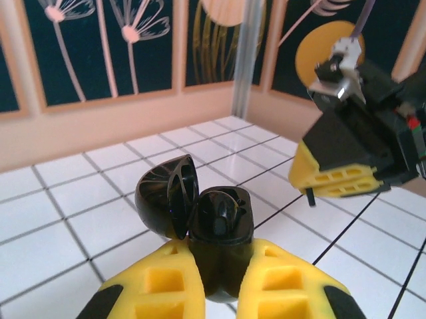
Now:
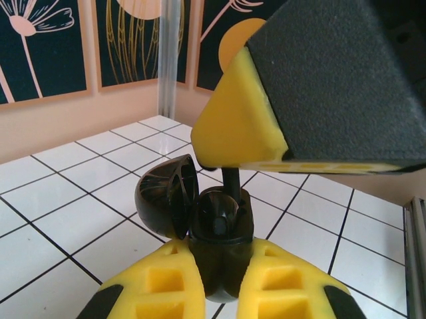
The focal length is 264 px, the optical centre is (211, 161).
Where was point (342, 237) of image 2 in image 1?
[421, 253]
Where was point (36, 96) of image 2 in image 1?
[133, 93]
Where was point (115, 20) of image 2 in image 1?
[202, 27]
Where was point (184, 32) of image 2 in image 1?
[263, 37]
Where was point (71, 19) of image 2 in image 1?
[167, 27]
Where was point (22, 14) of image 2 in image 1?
[131, 25]
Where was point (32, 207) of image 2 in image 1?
[125, 184]
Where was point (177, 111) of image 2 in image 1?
[249, 113]
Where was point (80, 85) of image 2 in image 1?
[167, 84]
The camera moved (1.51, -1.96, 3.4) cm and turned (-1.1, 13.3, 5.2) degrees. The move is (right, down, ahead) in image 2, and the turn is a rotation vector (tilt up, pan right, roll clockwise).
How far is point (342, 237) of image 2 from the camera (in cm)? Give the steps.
In image 1: (421, 253)
Lens distortion: small
With the camera's turn undone = (421, 253) rotated by (1.1, -13.3, -5.2) degrees = (340, 221)
Parallax in y = 221 − 237 = -16 px
Pixels from centre = 221 − 161 = 60 px
Depth = (focal length × move down − pixels from centre × move ahead) / parallax = (264 × (-1.96) − 60 × 3.4) / (-16) = (-517.44 − 204) / (-16) = -721.44 / (-16) = 45.1 cm
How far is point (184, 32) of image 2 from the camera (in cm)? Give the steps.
In image 1: (263, 37)
Lens distortion: small
With the camera's turn undone = (263, 37) rotated by (1.1, -13.3, -5.2) degrees = (190, 31)
Parallax in x = 190 − 184 = 6 px, too small to triangulate
Estimated depth ≈ 76.5 cm
